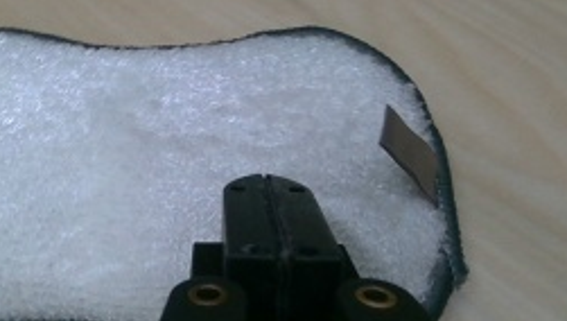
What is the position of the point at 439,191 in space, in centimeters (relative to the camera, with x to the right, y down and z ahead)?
(4.1, 0.8, 13.9)

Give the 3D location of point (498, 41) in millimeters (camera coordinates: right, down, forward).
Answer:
(66, -37, 167)

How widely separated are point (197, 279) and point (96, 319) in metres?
0.049

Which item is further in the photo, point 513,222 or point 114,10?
point 114,10

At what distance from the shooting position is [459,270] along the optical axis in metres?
0.129

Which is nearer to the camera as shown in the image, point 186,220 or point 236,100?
point 186,220

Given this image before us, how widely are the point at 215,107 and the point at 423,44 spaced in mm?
73

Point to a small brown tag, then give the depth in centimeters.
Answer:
(412, 150), 13.5 centimeters

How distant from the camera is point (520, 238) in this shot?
0.443ft

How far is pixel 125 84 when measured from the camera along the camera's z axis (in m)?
0.142

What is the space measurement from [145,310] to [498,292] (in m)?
0.086

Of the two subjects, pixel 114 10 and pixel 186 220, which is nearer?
pixel 186 220

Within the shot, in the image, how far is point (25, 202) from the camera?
12.0 cm

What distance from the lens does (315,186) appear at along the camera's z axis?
0.124 metres

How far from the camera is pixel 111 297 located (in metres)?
0.108

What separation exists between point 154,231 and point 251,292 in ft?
0.141

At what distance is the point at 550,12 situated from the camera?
0.569 feet

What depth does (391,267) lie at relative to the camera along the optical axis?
0.107 metres
